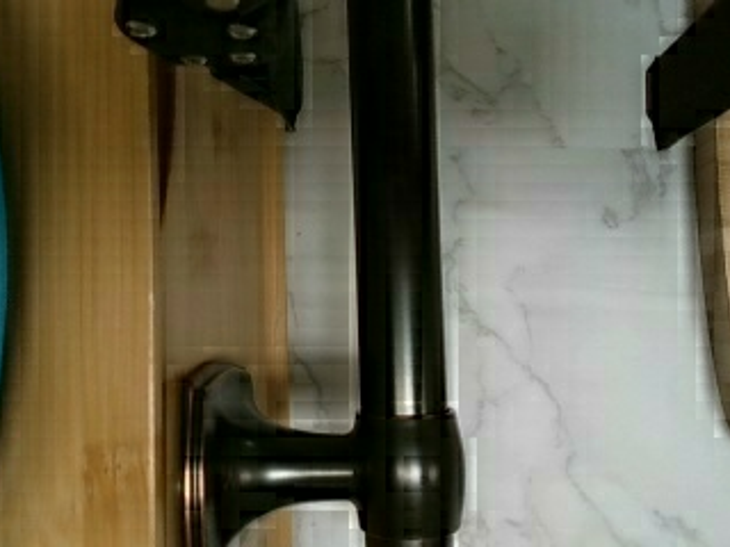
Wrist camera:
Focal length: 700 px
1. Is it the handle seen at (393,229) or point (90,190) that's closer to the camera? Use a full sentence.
Of the handle seen at (393,229) and point (90,190), the one in front from the camera's view is point (90,190).
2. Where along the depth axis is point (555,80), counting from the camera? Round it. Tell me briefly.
Point (555,80) appears at a camera distance of 10 inches.
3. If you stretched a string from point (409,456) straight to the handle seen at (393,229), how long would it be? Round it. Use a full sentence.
In the real scene, point (409,456) and the handle seen at (393,229) are separated by 2 inches, point to point.
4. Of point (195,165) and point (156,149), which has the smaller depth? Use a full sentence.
Comparing point (195,165) and point (156,149), the smaller distance from the camera belongs to point (156,149).
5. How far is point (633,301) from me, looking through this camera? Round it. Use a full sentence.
Seen from the camera, point (633,301) lies at a depth of 10 inches.
